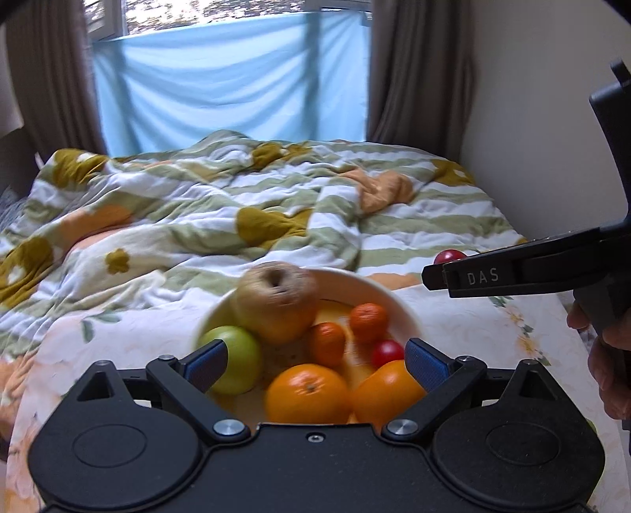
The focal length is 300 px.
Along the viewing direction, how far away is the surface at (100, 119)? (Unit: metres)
0.939
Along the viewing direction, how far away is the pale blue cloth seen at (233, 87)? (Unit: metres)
1.092
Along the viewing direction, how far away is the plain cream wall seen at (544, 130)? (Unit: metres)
0.626
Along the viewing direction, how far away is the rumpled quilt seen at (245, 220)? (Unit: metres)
0.629
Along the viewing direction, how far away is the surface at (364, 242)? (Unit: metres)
0.677
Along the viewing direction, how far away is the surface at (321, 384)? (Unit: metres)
0.180
